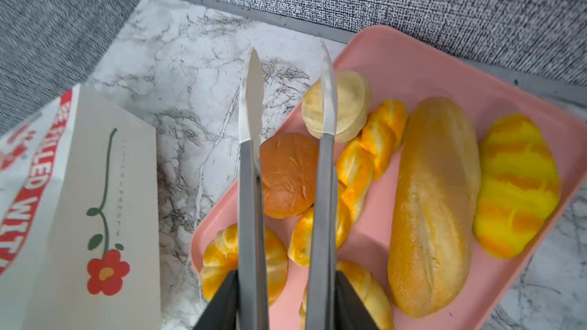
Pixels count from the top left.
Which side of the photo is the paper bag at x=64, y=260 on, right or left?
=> left
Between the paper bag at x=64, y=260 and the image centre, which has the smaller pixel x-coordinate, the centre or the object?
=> the object
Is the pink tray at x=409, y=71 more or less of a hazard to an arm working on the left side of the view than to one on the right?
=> less
